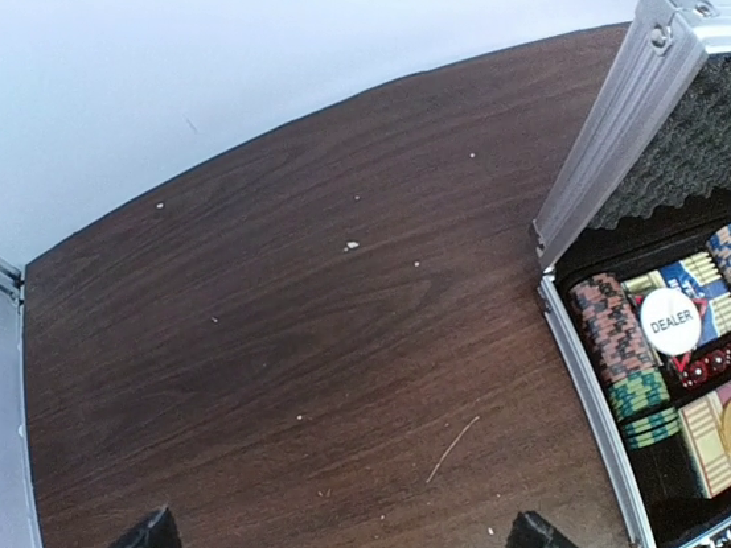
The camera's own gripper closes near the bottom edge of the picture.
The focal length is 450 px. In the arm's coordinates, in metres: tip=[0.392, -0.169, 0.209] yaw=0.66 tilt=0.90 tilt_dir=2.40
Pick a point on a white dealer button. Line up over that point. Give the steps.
White dealer button: pixel (672, 321)
Going straight down, the gripper lands at: (405, 524)
Gap right in the picture ≈ 0.190 m
Gap up in the picture ≈ 0.107 m
Picture right, in the arm's axes = (cos(yaw), sin(yaw)) = (cos(0.66), sin(0.66)) = (0.790, 0.613)
Picture up, in the arm's axes = (-sin(yaw), cos(yaw)) = (-0.613, 0.790)
Move = gap right × picture right + gap up × picture up = 0.190 × (0.790, 0.613) + 0.107 × (-0.613, 0.790) = (0.085, 0.201) m
Target = tip + move = (0.392, -0.169) + (0.085, 0.201) = (0.477, 0.032) m
Distance to move = √(0.085² + 0.201²) = 0.218 m
Already lined up (within 0.02 m)? 0.218 ≥ 0.02, so no
